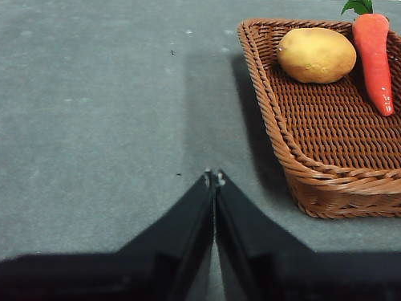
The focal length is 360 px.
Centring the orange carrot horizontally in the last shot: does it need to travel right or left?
left
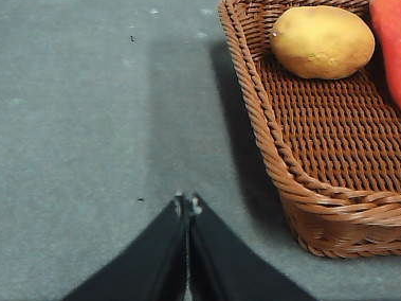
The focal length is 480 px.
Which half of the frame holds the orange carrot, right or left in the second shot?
right
